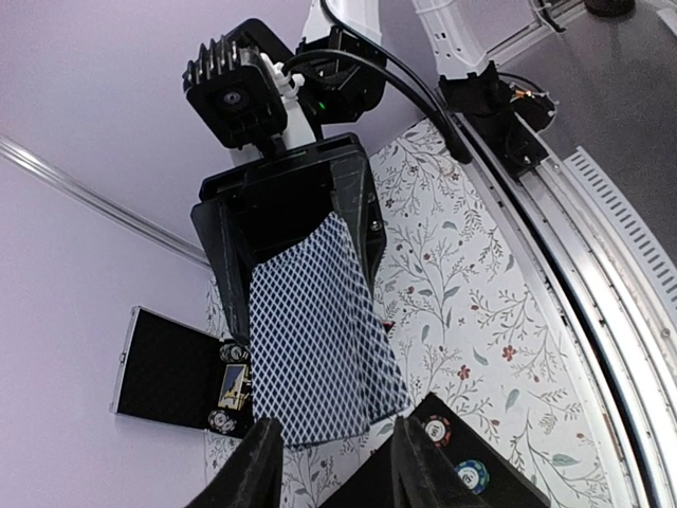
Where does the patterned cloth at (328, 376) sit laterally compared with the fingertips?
3mm to the left

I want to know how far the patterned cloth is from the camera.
About 136mm

